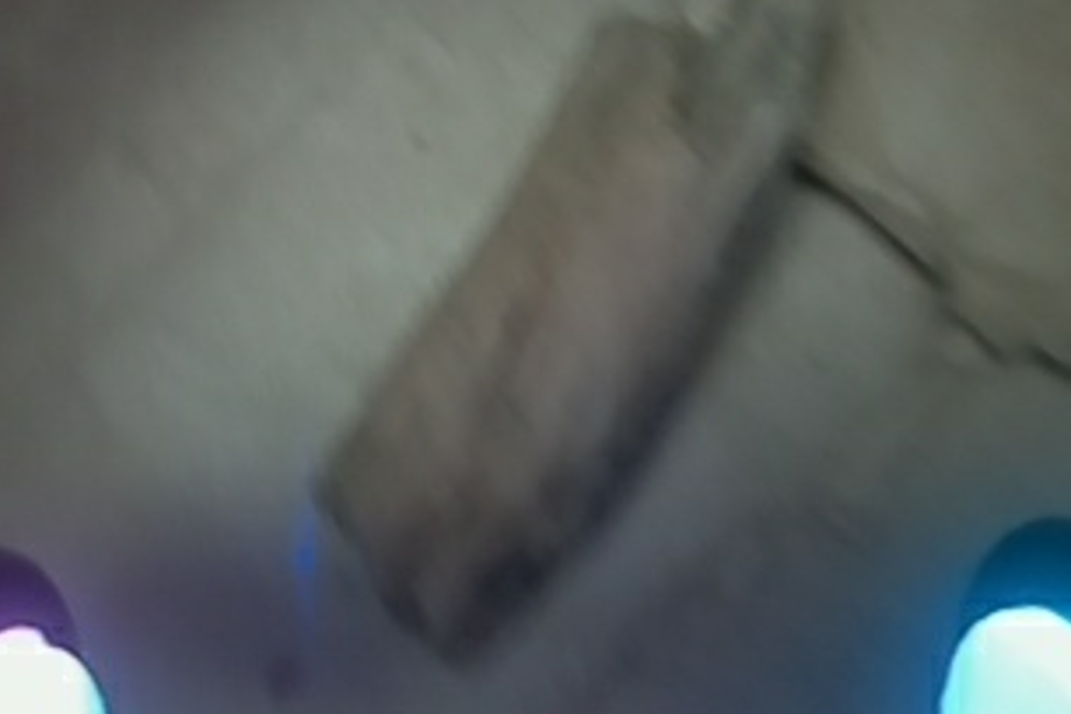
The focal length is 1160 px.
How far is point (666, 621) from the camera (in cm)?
11.0
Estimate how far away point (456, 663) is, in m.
0.109
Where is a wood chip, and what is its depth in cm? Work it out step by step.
Location: (589, 323)
Endpoints: (391, 611), (772, 7)
Apparent span = sqrt((772 - 391)**2 + (611 - 7)**2) = 714 px
Physical span ~ 6.3 cm
Depth = focal length * physical span / apparent span = 1160 * 6.3 / 714 = 10.2 cm
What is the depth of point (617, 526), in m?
0.112
